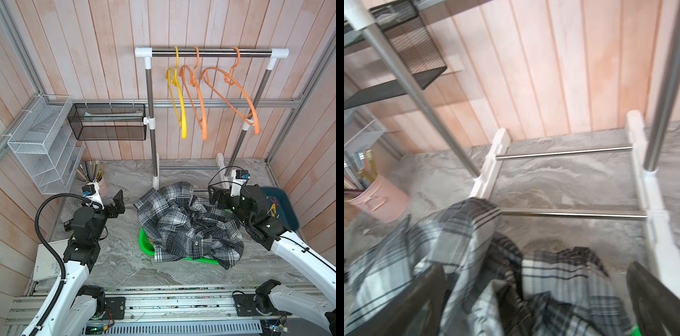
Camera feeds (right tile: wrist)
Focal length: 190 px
Q: Robot, how far forward along the tool axis is the cloth at 459,232 from your fingertips?
A) 0.048 m
B) 0.097 m
A: B
Q: How far do I need to slide sideways to line up with the cloth at 459,232?
A) right: 0.090 m
B) left: 0.090 m
A: B
